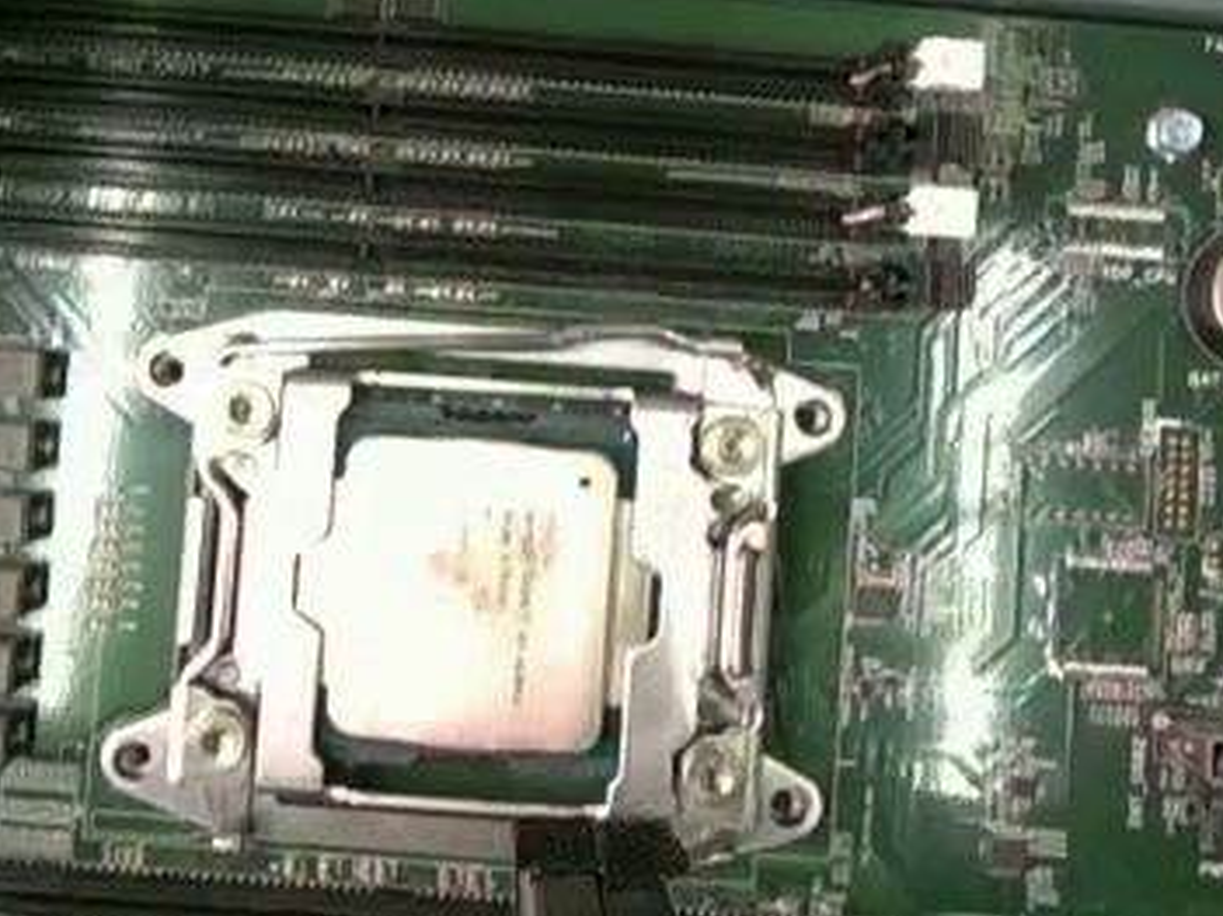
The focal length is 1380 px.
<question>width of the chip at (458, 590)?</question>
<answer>~0.043 metres</answer>
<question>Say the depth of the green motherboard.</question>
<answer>~0.200 metres</answer>
